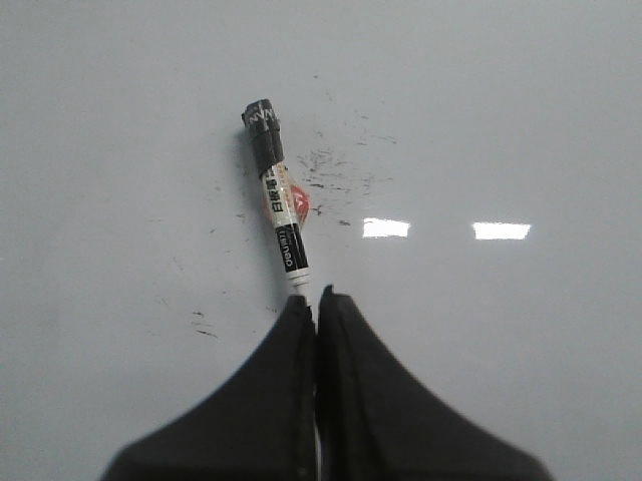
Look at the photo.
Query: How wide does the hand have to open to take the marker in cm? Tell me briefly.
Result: 1.6cm
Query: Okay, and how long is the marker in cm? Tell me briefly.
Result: About 12.5cm.
